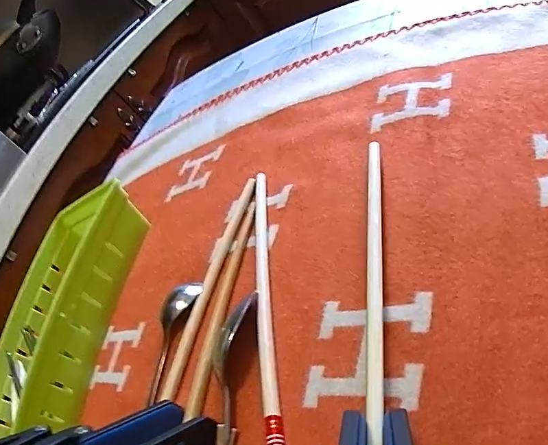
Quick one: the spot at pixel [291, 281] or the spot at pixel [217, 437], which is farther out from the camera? That's the spot at pixel [291, 281].
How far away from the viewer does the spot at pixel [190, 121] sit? About 40.9 cm.
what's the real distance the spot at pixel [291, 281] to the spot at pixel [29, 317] 26.2 cm or so.
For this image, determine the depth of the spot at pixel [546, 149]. Close to 15.1 cm.
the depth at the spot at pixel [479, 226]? It's about 14.7 cm away.
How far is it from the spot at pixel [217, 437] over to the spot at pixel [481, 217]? Straight line: 13.9 cm.
